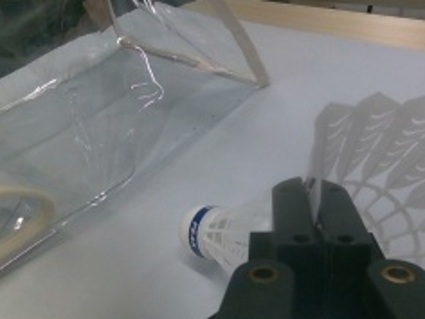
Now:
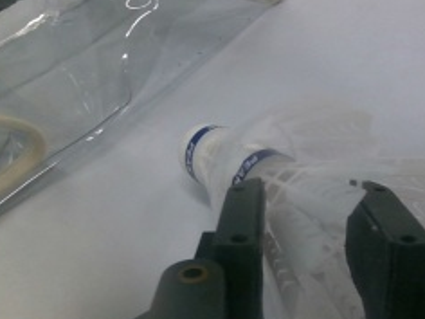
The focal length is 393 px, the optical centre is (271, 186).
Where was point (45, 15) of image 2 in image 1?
[54, 81]
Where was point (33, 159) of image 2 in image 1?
[42, 223]
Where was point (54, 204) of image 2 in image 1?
[60, 265]
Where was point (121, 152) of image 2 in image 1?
[122, 218]
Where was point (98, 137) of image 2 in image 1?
[101, 204]
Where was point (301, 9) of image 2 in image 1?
[285, 95]
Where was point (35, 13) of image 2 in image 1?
[42, 79]
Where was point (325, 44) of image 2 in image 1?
[305, 128]
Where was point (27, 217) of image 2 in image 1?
[34, 276]
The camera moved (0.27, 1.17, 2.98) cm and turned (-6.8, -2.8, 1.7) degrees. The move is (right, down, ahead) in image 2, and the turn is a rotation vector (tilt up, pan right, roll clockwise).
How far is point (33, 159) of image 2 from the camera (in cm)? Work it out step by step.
Same point in image 1: (42, 223)
Lens distortion: small
Corrected for the turn = (42, 223) rotated by (6.8, 2.8, -1.7) degrees = (69, 182)
Shift in x = 69 - 33 = 36 px
Pixels from centre = 69 - 271 = -202 px
Depth = (focal length * move right - pixels from centre * move ahead) / shift = (393 * 0.27 - (-202) * 2.98) / 36 = (106.11 - (-601.96)) / 36 = 708.07 / 36 = 19.7 cm
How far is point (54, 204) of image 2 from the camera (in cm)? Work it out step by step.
Same point in image 1: (60, 265)
Lens distortion: small
Corrected for the turn = (60, 265) rotated by (6.8, 2.8, -1.7) degrees = (89, 222)
Shift in x = 89 - 54 = 35 px
Pixels from centre = 89 - 271 = -182 px
Depth = (focal length * move right - pixels from centre * move ahead) / shift = (393 * 0.27 - (-182) * 2.98) / 35 = (106.11 - (-542.36)) / 35 = 648.47 / 35 = 18.5 cm
